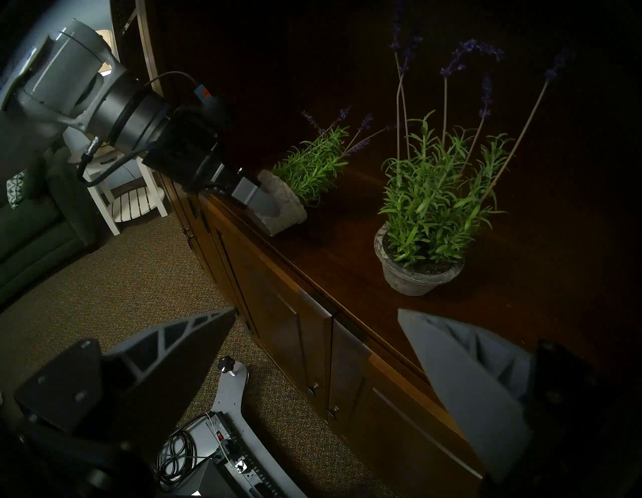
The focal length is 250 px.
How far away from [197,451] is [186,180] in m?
0.841

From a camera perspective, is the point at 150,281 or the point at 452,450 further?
the point at 150,281

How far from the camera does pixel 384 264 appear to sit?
0.268 metres

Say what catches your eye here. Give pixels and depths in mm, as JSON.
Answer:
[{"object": "pot", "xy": [282, 205], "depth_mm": 338}]

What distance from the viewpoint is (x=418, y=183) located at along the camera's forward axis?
21.4 cm

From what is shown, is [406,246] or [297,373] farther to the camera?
[297,373]

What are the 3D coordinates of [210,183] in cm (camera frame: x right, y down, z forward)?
(-11.9, -7.1, 26.4)

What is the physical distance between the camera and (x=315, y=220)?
0.414 metres

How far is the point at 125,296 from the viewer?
4.051 ft

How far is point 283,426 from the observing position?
80.5 centimetres

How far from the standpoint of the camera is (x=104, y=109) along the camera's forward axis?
191 mm

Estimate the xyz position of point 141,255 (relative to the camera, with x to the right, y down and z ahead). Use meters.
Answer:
(-1.134, 0.053, 1.469)

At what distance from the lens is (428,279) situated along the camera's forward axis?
24.6cm

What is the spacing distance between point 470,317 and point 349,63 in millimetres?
463

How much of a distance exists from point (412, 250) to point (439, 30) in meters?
0.316

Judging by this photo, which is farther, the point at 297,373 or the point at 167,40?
the point at 297,373

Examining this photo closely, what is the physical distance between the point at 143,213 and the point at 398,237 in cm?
201.8

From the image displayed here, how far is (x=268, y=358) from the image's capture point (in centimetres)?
99.5
